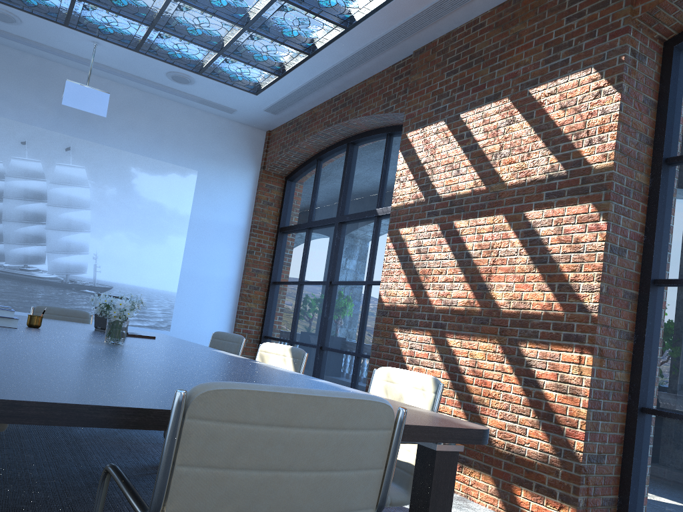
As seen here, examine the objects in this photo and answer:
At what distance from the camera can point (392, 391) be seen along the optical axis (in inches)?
117

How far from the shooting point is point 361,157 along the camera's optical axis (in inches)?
296

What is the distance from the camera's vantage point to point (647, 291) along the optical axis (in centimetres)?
385

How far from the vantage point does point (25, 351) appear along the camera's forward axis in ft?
7.45

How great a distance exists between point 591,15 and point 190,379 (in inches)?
148

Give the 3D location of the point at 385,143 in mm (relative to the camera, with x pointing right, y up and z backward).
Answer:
(524, 1607, -6982)

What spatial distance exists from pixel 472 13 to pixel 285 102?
3267 mm

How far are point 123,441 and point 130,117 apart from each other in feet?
16.9

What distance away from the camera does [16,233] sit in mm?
7430

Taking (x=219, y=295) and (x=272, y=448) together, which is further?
(x=219, y=295)

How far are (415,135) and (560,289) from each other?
2.40 meters

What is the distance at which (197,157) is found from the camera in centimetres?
862

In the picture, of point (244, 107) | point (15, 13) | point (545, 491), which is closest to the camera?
point (545, 491)

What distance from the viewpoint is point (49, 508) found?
2905 millimetres

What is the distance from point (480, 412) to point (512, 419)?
31 cm

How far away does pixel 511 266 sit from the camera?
4365 mm

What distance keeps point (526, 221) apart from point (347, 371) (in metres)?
3.25

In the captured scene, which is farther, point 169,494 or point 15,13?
point 15,13

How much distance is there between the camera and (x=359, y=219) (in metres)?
7.22

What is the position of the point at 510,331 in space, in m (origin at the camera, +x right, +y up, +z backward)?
(1.22, -0.37, -4.26)

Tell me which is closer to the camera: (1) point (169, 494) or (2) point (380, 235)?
(1) point (169, 494)

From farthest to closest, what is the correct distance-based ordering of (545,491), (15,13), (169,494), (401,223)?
(15,13) > (401,223) > (545,491) > (169,494)

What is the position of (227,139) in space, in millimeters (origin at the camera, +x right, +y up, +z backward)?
(-1713, 2097, -8853)
